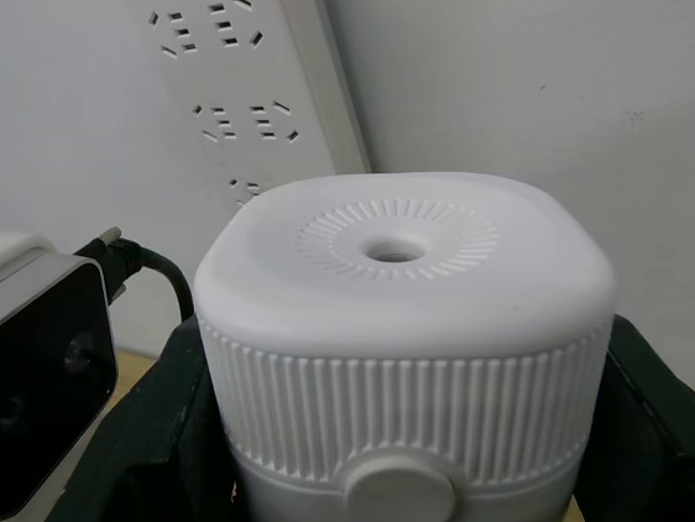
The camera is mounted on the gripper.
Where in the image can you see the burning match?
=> no burning match in view
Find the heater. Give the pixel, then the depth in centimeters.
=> (403,323), 5 centimetres
